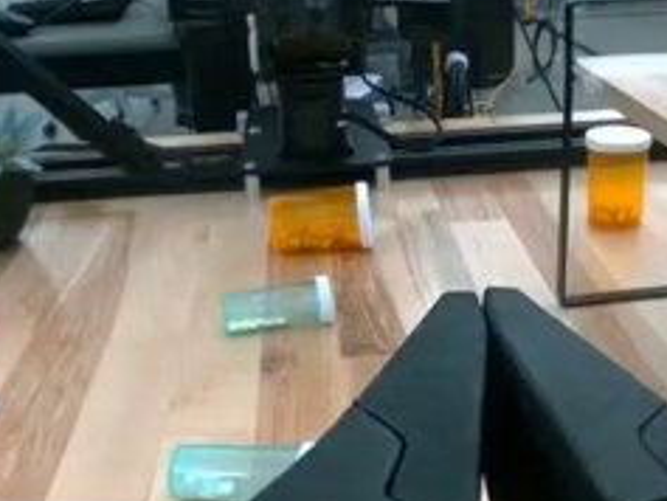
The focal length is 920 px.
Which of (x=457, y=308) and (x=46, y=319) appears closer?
(x=457, y=308)

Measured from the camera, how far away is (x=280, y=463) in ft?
1.28

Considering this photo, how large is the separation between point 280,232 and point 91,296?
129mm

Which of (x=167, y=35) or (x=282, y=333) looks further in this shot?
(x=167, y=35)

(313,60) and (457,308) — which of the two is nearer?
(457,308)

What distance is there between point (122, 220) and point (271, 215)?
137 millimetres

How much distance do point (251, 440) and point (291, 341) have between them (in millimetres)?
89

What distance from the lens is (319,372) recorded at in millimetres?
483

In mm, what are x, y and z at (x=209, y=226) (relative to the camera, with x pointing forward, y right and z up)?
(679, -90, 19)

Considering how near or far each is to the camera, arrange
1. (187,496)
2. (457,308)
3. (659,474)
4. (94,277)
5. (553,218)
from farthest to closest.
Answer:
(553,218) > (94,277) > (187,496) > (457,308) > (659,474)

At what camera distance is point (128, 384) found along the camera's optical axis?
48.4cm

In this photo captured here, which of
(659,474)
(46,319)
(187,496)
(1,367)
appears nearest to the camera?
(659,474)

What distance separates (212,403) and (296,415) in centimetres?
4.4

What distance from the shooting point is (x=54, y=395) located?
0.48 metres

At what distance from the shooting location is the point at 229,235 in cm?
66.0

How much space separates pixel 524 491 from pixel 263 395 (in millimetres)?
393

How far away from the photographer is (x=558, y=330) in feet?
0.30

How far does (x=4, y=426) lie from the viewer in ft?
1.50

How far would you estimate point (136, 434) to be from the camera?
44.1 cm

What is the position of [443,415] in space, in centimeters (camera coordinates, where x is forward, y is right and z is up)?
(7.3, 0.9, -1.3)

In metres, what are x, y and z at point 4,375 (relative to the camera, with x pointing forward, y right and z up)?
(0.502, -0.174, -0.065)

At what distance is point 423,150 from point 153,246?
9.86 inches

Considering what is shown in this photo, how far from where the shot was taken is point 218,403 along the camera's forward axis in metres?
0.46
